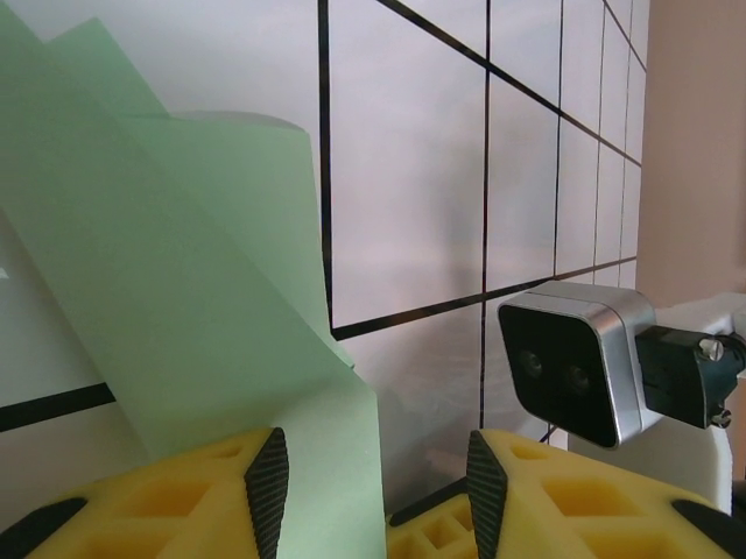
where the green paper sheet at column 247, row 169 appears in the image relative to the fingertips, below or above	above
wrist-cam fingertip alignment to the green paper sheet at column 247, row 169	3.0 centimetres left, then 4.9 centimetres up
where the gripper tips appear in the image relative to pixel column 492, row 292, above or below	below
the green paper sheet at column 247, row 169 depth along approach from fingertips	3.7 centimetres
